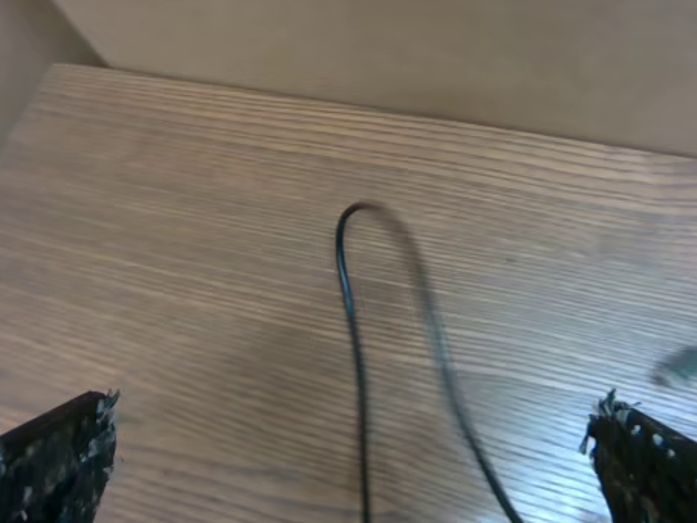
(1) fingertips to the small plug, forward component along the tool axis only (centimeters)? Return JSON.
Solution: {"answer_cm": 15.3}
(2) The small plug is to the right of the end effector, true? Return JSON.
Solution: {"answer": true}
